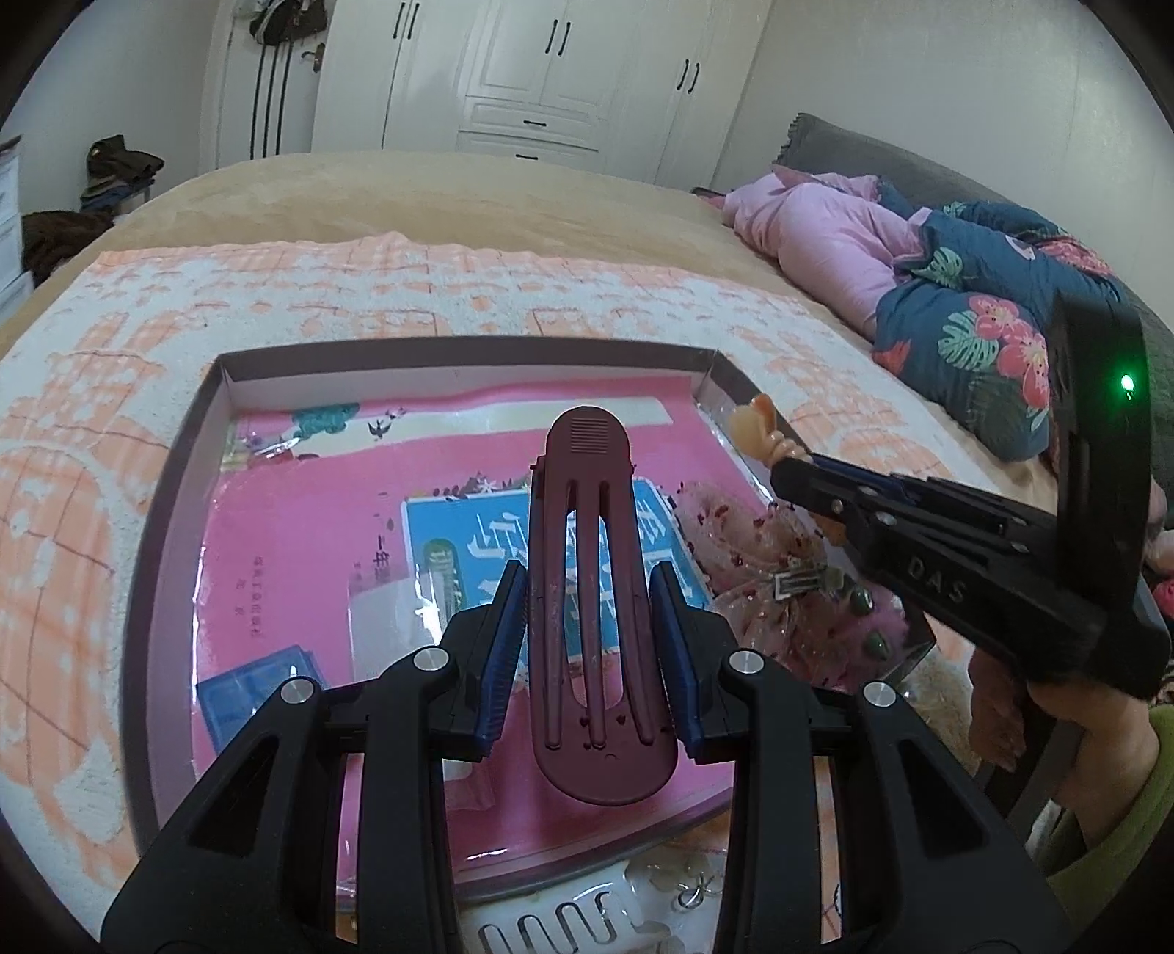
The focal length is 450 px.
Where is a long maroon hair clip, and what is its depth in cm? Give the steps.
Location: (591, 514)
Endpoints: (529, 617), (648, 599)
Span in the image = √((648 - 529)² + (617 - 599)²) = 120 px
Real span ≈ 2.9 cm
Distance from the camera = focal length × real span / span in the image = 450 × 2.9 / 120 = 10.9 cm
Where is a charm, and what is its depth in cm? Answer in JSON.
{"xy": [756, 423], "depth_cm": 19.0}
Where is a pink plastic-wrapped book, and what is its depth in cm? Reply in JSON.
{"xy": [309, 529], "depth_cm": 16.0}
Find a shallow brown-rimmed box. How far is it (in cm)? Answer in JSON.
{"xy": [470, 353], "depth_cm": 22.8}
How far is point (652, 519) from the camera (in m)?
0.211
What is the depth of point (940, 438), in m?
0.408
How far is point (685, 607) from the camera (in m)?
0.096
